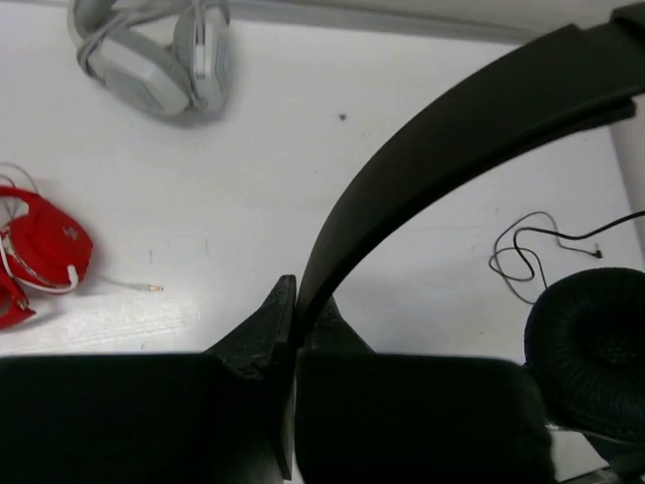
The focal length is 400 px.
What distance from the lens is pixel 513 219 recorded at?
2.029ft

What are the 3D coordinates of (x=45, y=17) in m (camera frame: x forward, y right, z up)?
(0.475, -0.335, 0.276)

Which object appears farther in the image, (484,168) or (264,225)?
(264,225)

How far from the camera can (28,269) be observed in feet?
1.180

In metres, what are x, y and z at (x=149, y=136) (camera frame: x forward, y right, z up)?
(0.484, -0.213, 0.134)

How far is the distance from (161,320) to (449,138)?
44.5cm

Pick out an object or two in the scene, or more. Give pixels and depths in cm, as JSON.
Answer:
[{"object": "headband", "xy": [454, 132], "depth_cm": 6.9}]

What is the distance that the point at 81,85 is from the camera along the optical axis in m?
0.472

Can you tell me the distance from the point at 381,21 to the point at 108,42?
0.406 meters

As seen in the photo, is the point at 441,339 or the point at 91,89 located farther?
the point at 441,339

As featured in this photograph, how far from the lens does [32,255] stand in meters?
0.362

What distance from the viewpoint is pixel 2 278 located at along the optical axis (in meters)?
0.360

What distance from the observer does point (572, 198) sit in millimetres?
663

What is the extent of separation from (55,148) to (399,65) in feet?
1.597

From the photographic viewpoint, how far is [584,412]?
14.9cm

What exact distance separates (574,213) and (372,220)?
71.7 centimetres

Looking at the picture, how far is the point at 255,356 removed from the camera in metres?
0.079

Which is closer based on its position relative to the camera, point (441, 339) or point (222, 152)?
point (222, 152)
